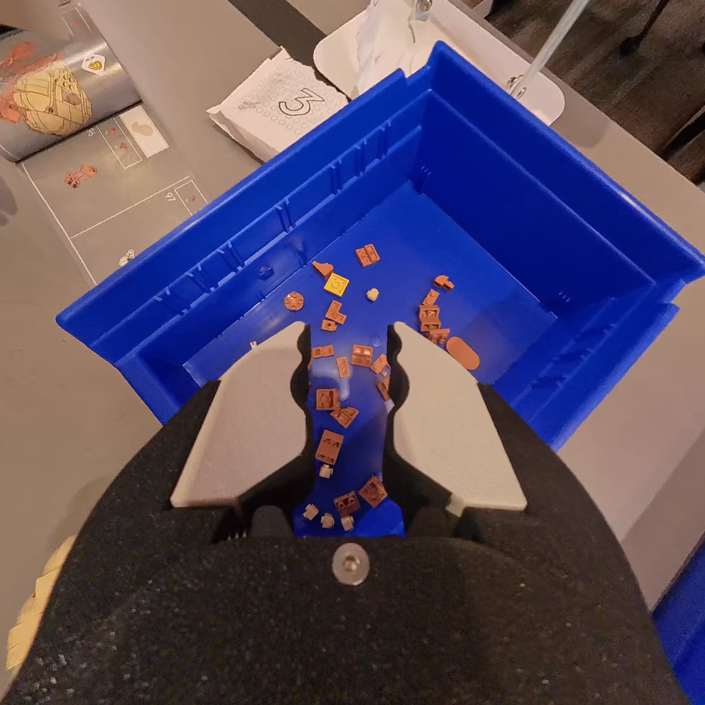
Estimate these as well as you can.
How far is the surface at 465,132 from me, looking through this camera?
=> 22.2 cm
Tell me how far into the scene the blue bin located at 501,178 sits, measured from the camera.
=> 22.5 cm
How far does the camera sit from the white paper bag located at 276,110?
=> 27.0 cm
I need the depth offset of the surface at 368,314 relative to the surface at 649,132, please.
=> -107.4 cm
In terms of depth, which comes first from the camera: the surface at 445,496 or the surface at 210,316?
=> the surface at 445,496
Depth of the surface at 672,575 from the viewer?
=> 23.7 cm
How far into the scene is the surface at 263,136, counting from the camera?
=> 26.3 cm
